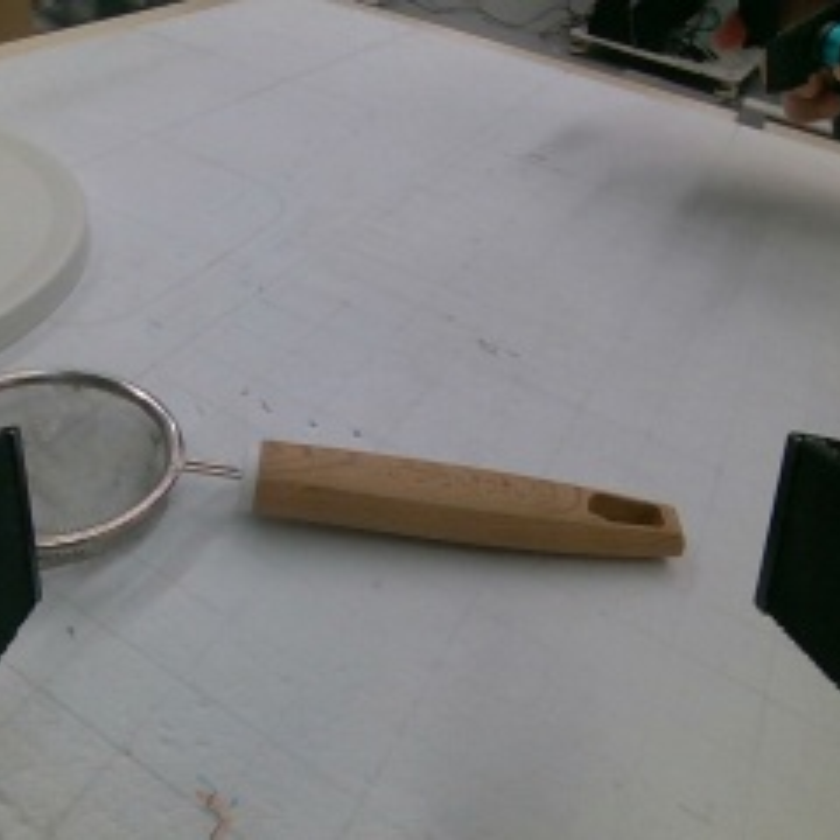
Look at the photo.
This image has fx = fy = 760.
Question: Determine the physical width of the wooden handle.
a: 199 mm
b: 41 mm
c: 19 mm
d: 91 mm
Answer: c

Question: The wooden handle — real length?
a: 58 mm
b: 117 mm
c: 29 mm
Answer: b

